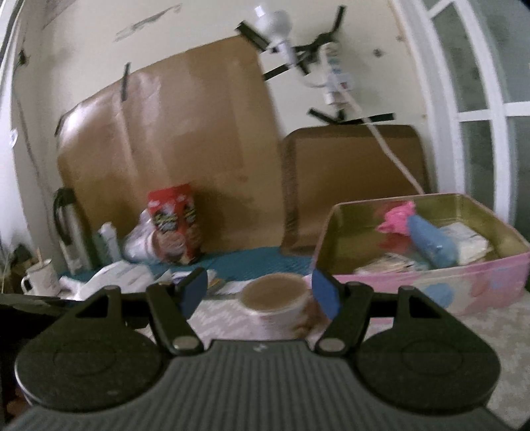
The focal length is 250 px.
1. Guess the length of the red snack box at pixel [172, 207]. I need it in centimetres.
17.5 cm
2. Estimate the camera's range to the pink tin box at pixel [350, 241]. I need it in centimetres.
46.5 cm
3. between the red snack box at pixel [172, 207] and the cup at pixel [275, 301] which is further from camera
the red snack box
